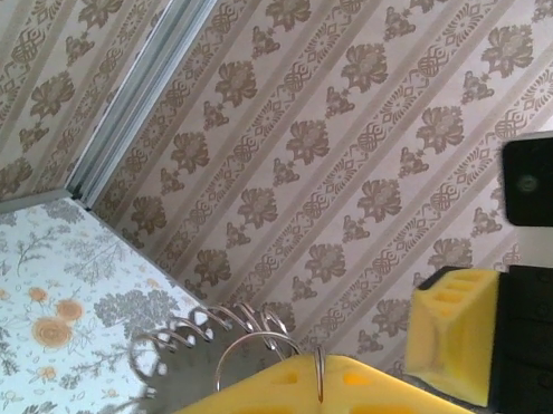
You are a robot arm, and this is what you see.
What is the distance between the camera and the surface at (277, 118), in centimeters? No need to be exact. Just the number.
67
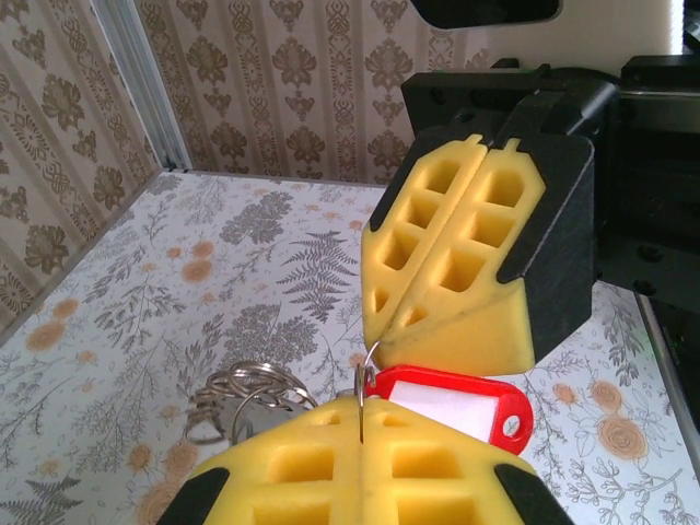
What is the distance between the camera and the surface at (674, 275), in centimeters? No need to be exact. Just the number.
12
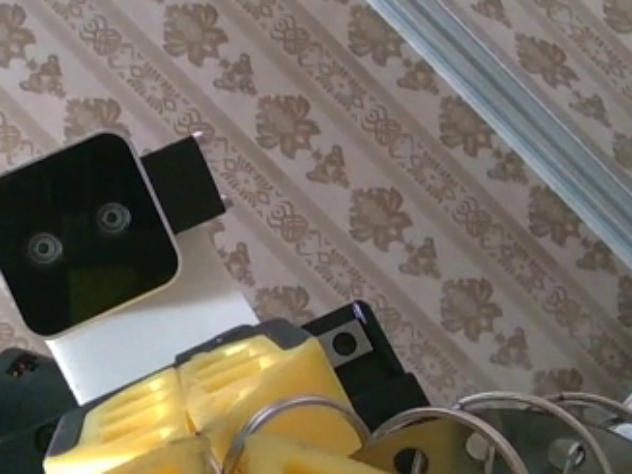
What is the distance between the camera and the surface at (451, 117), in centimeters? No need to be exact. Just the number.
82
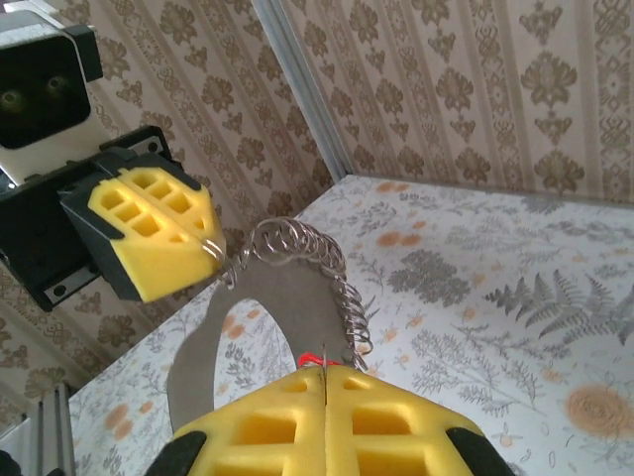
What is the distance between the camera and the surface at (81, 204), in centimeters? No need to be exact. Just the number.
17
